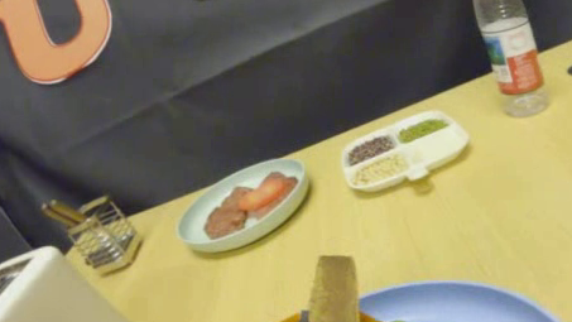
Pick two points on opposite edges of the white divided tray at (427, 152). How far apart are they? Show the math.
True size ~ 17.1 cm
Edges: (344, 177), (462, 127)
Size in pixels = sqrt((462 - 344)**2 + (177 - 127)**2) = 128 px
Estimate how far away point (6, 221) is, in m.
0.710
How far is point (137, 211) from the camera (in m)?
0.844
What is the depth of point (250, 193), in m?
0.549
